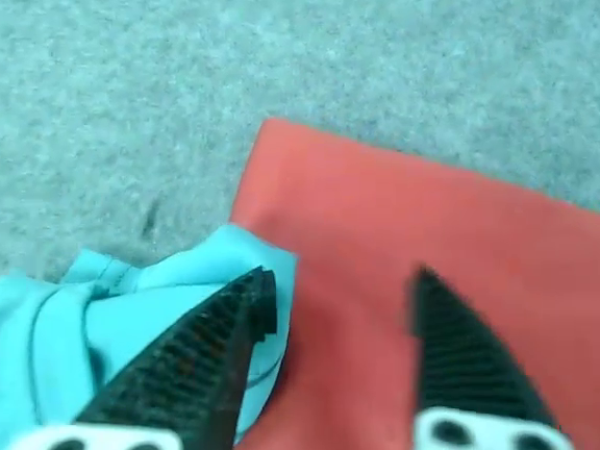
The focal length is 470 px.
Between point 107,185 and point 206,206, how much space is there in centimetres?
4.4

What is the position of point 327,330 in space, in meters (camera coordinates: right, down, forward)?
(0.010, 0.040, 0.178)

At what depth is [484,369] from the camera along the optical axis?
0.302ft

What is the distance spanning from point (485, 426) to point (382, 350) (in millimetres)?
102

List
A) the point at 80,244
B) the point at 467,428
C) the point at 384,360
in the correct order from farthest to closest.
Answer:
the point at 80,244
the point at 384,360
the point at 467,428

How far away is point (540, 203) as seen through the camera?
0.644 ft

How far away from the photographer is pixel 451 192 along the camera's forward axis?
196 mm

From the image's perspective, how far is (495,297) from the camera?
0.189 metres

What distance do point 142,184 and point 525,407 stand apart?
0.174 m

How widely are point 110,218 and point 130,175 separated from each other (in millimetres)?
20

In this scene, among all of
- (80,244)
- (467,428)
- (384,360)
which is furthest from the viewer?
(80,244)

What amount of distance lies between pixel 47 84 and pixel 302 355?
0.536 feet

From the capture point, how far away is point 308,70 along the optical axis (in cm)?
22.4

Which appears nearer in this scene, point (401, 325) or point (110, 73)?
point (401, 325)

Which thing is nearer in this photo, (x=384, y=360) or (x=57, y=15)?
(x=384, y=360)

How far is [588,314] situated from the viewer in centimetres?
18.9

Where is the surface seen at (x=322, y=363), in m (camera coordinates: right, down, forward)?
(0.008, 0.050, 0.174)

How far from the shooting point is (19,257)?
20.0cm

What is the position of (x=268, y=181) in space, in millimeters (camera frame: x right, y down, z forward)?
(-13, -18, 195)

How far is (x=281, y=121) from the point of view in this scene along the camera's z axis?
206 millimetres

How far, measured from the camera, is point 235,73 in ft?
0.725

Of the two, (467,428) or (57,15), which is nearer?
(467,428)

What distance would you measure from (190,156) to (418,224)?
104 millimetres
